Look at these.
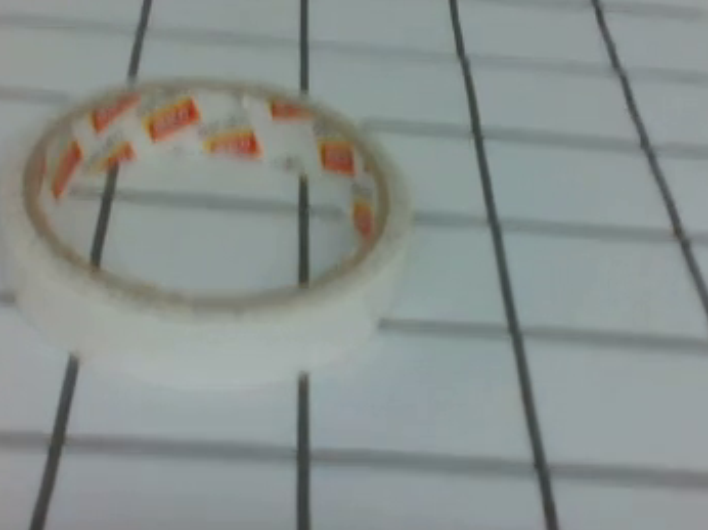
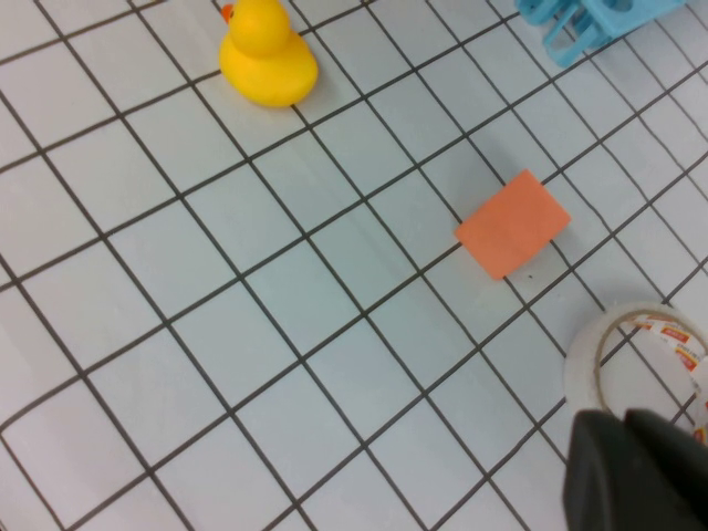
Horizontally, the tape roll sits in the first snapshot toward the left.
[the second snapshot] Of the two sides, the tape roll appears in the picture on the right.
